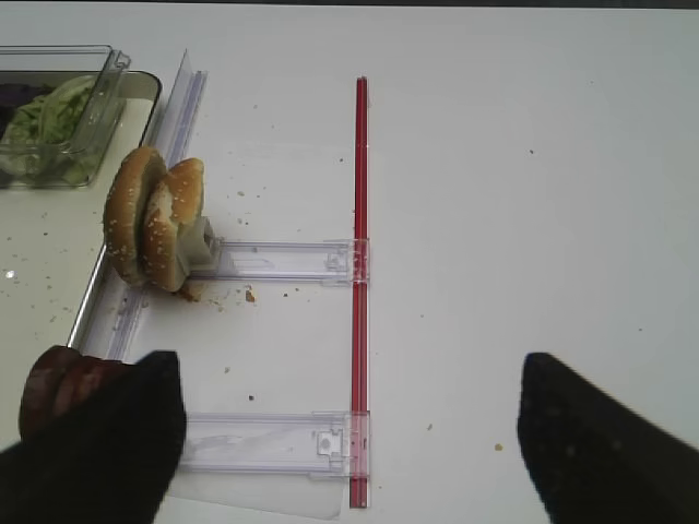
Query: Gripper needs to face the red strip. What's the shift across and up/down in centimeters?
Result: 0.4 right; 16.4 down
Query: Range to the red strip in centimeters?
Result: 30.4
